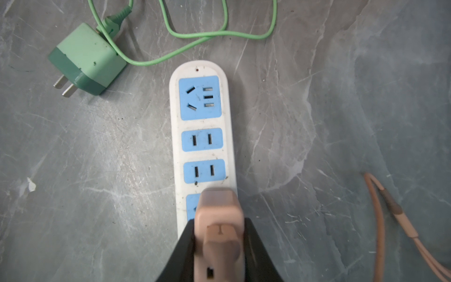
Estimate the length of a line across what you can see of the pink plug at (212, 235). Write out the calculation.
Real size ≈ 2.4 cm
Edge pixels: (194, 235), (243, 235)
Apparent size = 243 − 194 = 49 px
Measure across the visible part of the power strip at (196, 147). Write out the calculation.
Real size ≈ 5.0 cm
Edge pixels: (173, 149), (233, 146)
Apparent size = √((233 − 173)² + (149 − 146)²) = 60 px
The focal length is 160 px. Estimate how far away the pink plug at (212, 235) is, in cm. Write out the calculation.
Distance from the camera = focal length × real size ÷ apparent size = 160 × 2.4 ÷ 49 = 7.8 cm
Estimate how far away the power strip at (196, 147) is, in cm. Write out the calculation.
Distance from the camera = focal length × real size ÷ apparent size = 160 × 5.0 ÷ 60 = 13.3 cm
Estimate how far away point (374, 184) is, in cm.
15.9
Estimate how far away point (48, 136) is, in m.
0.159
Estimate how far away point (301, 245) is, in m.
0.154
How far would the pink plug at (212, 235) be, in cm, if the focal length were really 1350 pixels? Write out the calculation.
Distance from the camera = focal length × real size ÷ apparent size = 1350 × 2.4 ÷ 49 = 66.1 cm
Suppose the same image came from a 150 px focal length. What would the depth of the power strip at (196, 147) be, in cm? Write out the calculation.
Distance from the camera = focal length × real size ÷ apparent size = 150 × 5.0 ÷ 60 = 12.5 cm
